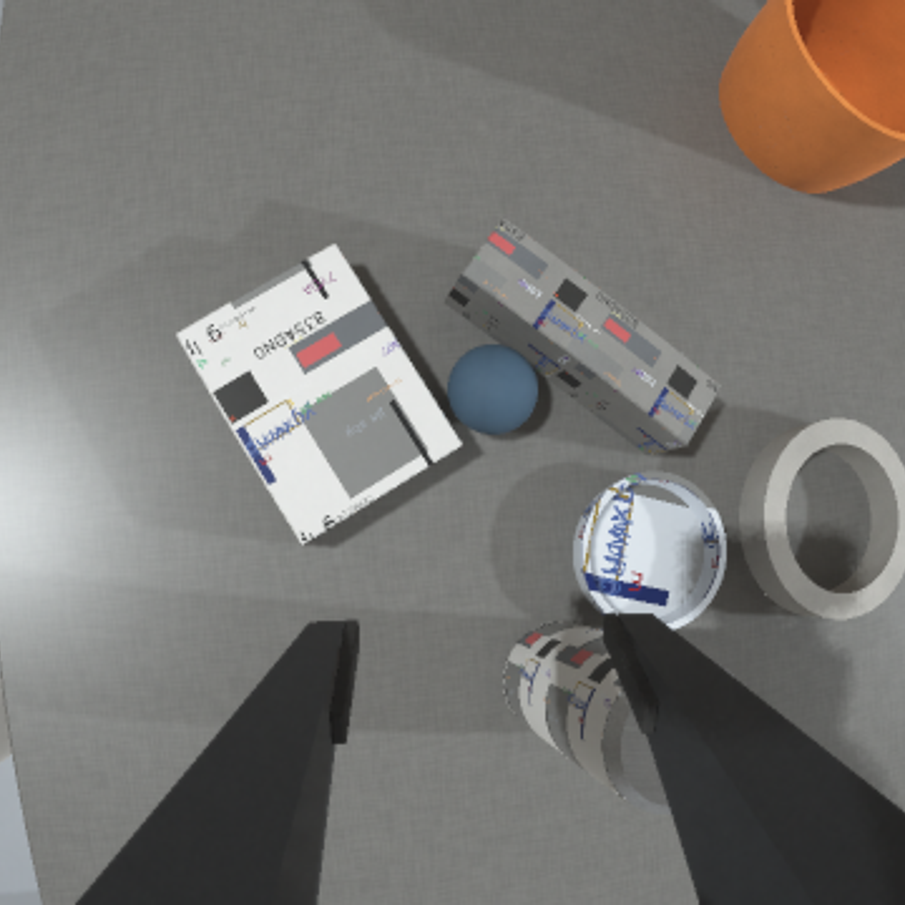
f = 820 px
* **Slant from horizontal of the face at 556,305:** 0 degrees
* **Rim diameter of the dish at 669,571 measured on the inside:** 6.7 centimetres
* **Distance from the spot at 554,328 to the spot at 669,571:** 13.2 centimetres
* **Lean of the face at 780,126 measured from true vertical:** 4 degrees
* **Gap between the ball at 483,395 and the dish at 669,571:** 4.9 centimetres
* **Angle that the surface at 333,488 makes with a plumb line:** 90 degrees
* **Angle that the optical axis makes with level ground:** 77 degrees
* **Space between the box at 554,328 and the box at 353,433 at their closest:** 3.6 centimetres
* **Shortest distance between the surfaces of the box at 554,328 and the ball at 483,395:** 0.6 centimetres
